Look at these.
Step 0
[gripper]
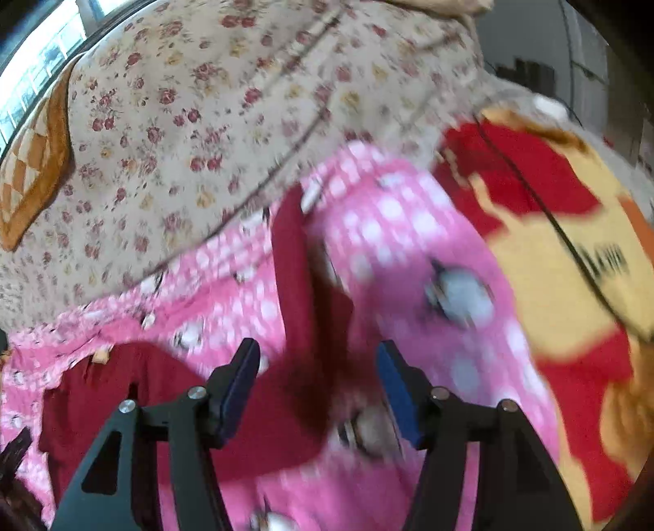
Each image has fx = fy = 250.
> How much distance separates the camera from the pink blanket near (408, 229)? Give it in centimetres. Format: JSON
{"result_cm": 17.4}
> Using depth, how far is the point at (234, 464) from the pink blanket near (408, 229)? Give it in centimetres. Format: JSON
{"result_cm": 22.4}
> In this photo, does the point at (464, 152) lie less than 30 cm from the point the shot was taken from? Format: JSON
{"result": true}
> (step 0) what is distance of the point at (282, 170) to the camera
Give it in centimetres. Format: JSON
{"result_cm": 27.5}
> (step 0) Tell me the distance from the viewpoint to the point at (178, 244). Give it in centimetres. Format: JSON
{"result_cm": 28.8}
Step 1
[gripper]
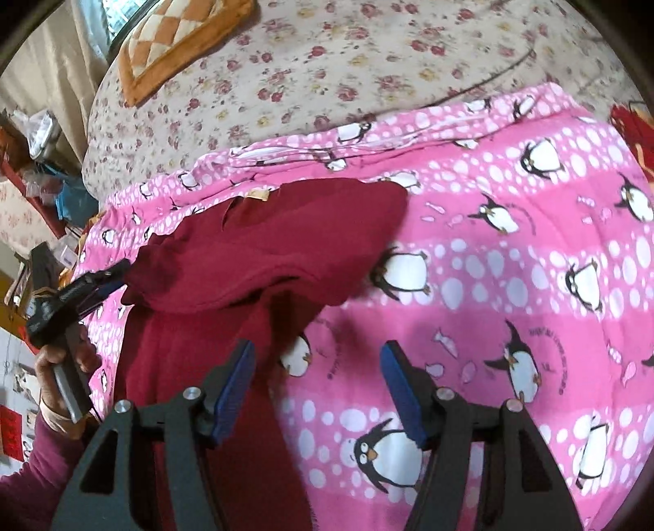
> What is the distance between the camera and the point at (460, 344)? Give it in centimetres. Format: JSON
{"result_cm": 14.0}
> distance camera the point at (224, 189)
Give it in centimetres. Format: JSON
{"result_cm": 41.1}
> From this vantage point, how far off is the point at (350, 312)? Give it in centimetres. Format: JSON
{"result_cm": 19.2}
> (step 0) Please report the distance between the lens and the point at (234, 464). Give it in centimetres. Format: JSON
{"result_cm": 14.6}
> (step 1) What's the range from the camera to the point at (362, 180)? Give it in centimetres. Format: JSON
{"result_cm": 29.8}
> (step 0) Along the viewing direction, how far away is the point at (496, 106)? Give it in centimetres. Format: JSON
{"result_cm": 22.1}
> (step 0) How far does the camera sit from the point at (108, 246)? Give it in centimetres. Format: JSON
{"result_cm": 29.4}
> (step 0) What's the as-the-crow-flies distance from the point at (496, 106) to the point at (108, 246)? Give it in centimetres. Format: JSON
{"result_cm": 62.1}
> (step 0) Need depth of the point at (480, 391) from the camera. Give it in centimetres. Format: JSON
{"result_cm": 10.5}
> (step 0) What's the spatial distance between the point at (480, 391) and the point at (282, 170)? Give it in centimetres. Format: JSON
{"result_cm": 28.6}
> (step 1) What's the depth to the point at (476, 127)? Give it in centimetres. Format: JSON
{"result_cm": 21.8}
